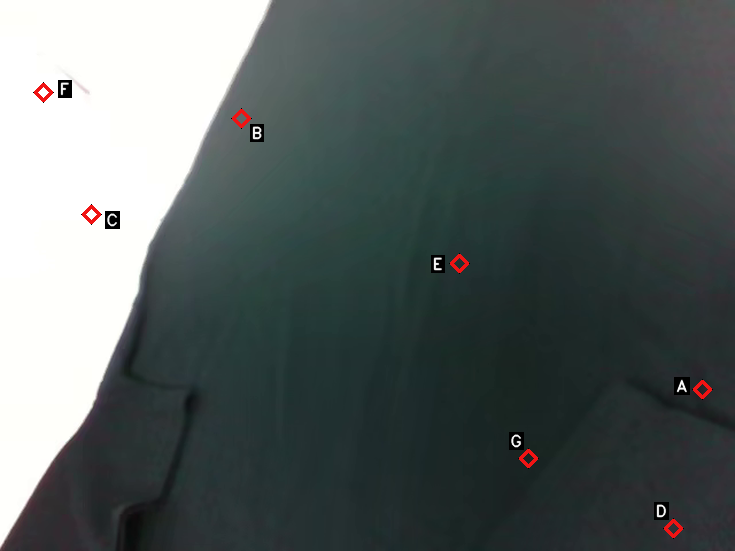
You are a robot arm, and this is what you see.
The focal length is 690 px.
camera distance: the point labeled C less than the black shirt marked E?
no
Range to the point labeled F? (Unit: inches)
32.6in
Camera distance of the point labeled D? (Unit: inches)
11.2in
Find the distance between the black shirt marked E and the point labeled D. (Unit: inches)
7.2in
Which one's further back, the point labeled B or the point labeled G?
the point labeled B
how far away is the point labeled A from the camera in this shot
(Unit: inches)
12.0in
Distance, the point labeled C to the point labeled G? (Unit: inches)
21.2in
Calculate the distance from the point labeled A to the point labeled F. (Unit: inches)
31.3in
